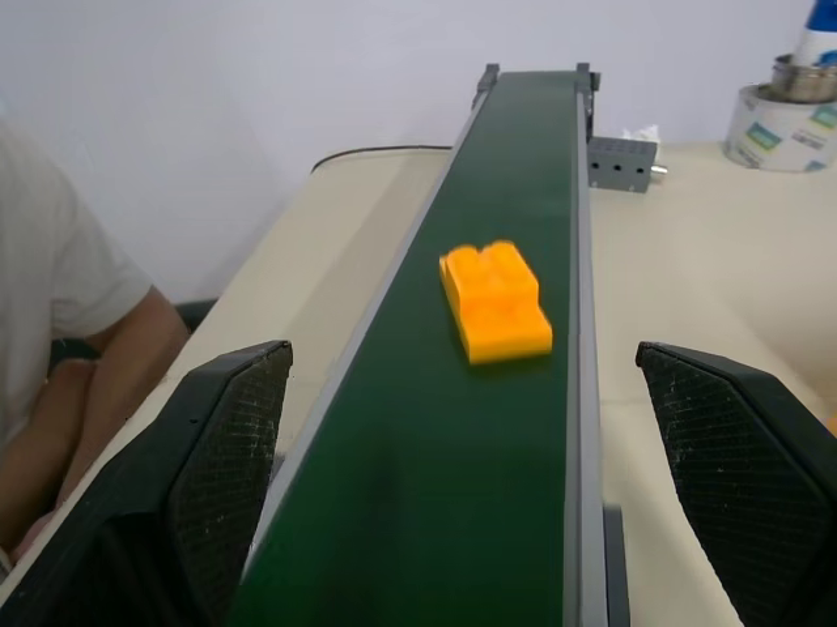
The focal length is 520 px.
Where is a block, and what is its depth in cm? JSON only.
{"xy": [495, 299], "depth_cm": 18.2}
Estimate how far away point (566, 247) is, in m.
0.23
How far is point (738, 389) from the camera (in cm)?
7.4
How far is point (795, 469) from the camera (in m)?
0.06
